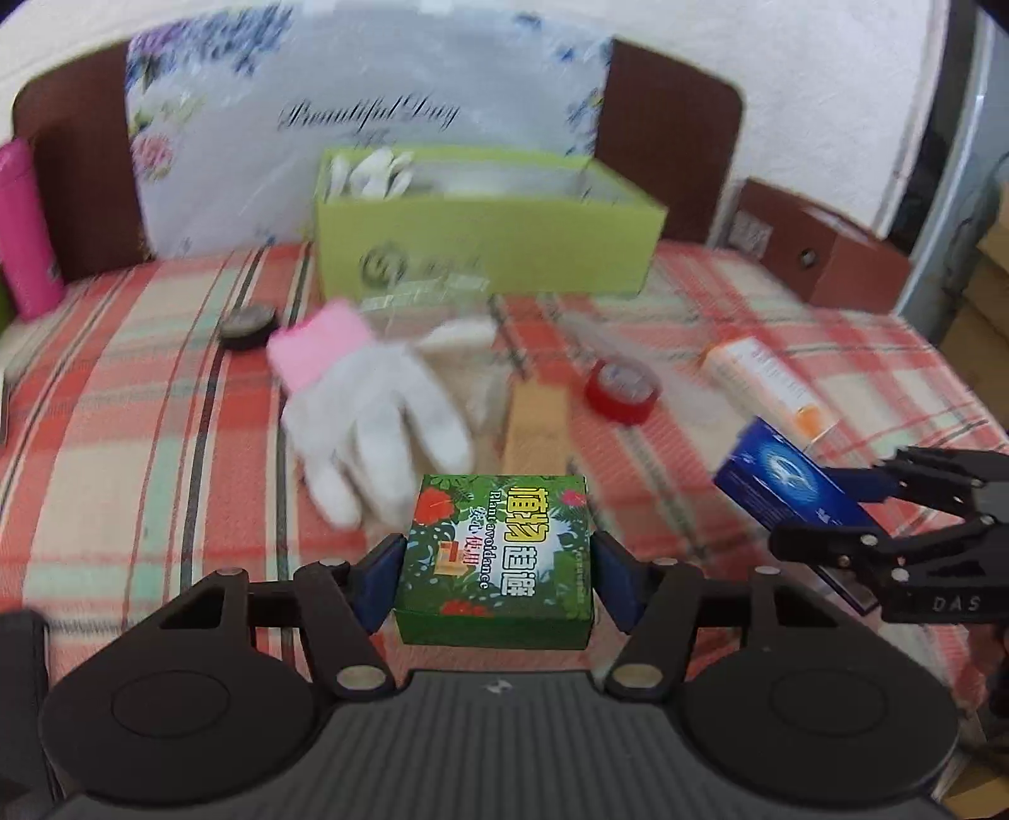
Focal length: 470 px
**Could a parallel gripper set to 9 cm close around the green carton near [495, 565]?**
yes

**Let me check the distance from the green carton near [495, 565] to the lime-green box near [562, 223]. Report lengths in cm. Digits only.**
28.9

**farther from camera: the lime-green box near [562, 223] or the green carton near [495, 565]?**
lime-green box

